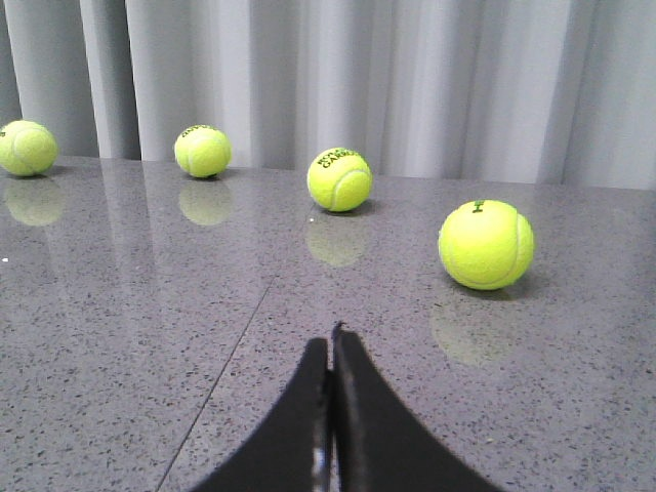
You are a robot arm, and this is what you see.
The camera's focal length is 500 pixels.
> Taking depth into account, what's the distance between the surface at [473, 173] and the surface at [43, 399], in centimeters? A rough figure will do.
The distance is about 60 centimeters.
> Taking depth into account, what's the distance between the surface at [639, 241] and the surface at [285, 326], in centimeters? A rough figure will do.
The distance is about 36 centimeters.
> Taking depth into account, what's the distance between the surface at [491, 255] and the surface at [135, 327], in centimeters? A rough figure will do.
The distance is about 24 centimeters.
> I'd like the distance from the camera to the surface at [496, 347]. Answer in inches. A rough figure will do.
I'd say 12 inches.
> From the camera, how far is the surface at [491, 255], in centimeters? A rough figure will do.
Maybe 34 centimeters.
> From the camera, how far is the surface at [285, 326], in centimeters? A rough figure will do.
Somewhere near 32 centimeters.
